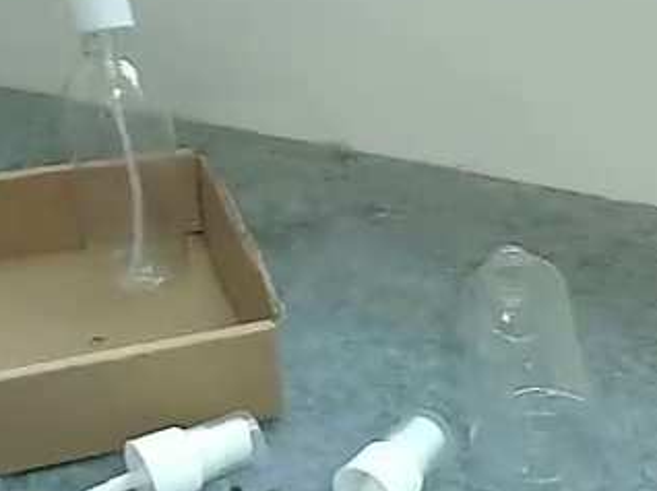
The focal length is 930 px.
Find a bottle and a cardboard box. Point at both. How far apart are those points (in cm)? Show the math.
Bottle: pixel (114, 120), depth ≈ 35.7 cm
Cardboard box: pixel (32, 310), depth ≈ 38.6 cm
Gap across the image ≈ 8.3 cm
Depth gap = 38.6 - 35.7 = 2.9 cm
Total distance = √(gap across the image² + depth gap²) = √(8.3² + 2.9²) = 8.8 cm
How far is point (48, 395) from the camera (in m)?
0.291
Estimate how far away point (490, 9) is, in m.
0.435
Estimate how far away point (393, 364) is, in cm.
35.3
